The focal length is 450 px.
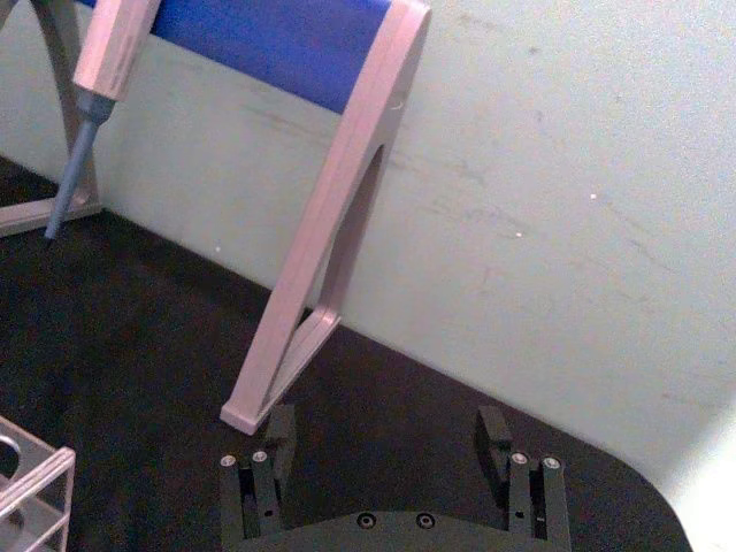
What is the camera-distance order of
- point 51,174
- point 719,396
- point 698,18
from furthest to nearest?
1. point 51,174
2. point 719,396
3. point 698,18

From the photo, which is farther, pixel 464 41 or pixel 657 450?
pixel 657 450

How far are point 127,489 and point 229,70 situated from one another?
1.113ft

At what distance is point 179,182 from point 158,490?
0.305 meters

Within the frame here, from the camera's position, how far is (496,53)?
0.342m

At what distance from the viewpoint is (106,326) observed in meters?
0.340

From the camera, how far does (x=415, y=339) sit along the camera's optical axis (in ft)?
1.469

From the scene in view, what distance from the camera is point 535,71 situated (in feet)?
1.115

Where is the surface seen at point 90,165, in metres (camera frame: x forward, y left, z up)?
(0.441, 0.270, 0.109)

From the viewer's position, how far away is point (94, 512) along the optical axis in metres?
0.231

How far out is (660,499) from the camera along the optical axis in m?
0.393

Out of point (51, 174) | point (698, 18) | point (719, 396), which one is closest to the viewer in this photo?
point (698, 18)

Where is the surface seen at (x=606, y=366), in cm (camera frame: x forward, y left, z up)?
(41.0, -22.0, -8.2)

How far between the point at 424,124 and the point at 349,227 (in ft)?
0.350

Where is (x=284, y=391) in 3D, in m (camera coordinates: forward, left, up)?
(0.335, 0.060, -0.085)

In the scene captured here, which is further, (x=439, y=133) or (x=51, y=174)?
(x=51, y=174)

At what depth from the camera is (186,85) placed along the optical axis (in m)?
0.417

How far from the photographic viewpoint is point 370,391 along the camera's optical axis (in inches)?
14.97

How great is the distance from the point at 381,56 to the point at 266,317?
0.167 m

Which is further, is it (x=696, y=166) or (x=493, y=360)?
(x=493, y=360)

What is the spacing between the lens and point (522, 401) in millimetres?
442

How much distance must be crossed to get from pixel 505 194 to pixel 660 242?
129 mm

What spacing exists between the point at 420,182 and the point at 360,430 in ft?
0.691
